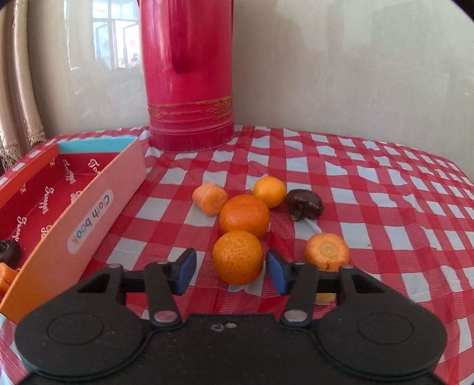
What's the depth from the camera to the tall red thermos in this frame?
0.26m
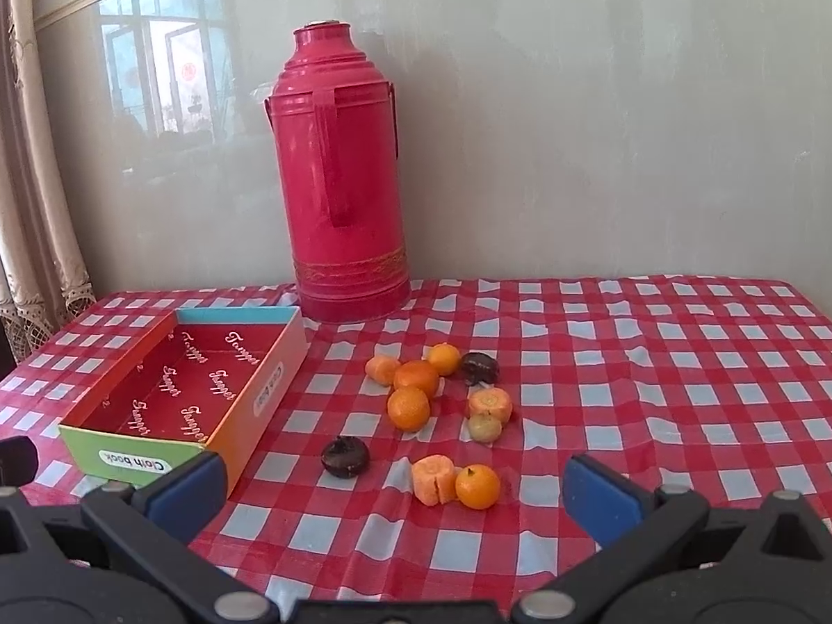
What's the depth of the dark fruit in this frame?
0.39m
